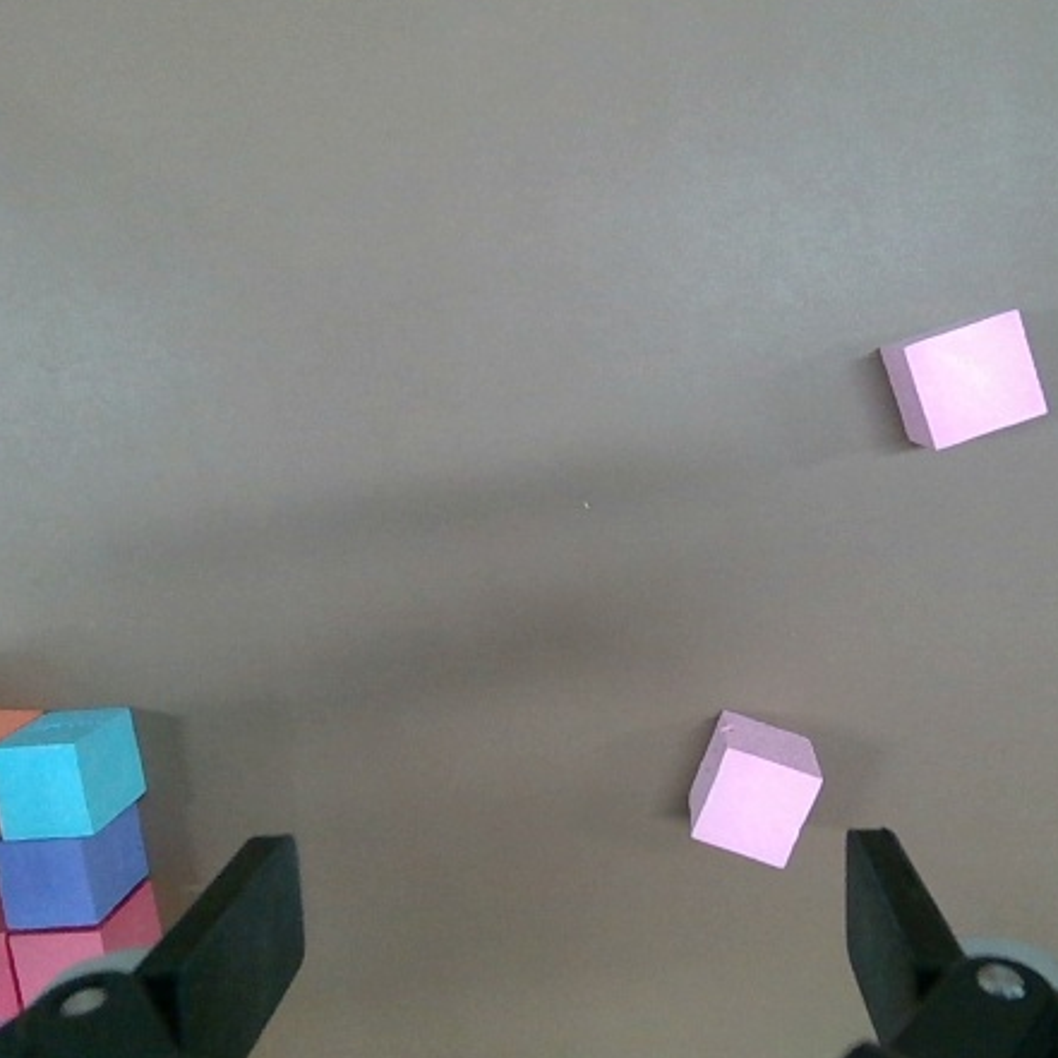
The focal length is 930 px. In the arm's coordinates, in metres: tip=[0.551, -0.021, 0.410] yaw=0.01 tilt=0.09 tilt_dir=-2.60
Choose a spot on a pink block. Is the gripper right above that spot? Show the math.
Pink block: pixel (756, 788)
Where the gripper would land: (662, 495)
Gap right in the picture ~ 0.056 m
Gap up in the picture ~ -0.163 m
Picture right, in the arm's axes = (cos(yaw), sin(yaw)) = (cos(0.01), sin(0.01)) = (1.000, 0.010)
Picture up, in the arm's axes = (-sin(yaw), cos(yaw)) = (-0.010, 1.000)
Move = gap right * picture right + gap up * picture up = 0.056 * (1.000, 0.010) + (-0.163) * (-0.010, 1.000) = (0.058, -0.162) m
New position = tip + move = (0.551, -0.021) + (0.058, -0.162) = (0.609, -0.183) m
Length of the move = sqrt(0.058**2 + (-0.162)**2) = 0.172 m
Lined up (within 0.02 m)? 0.172 >= 0.02, so no
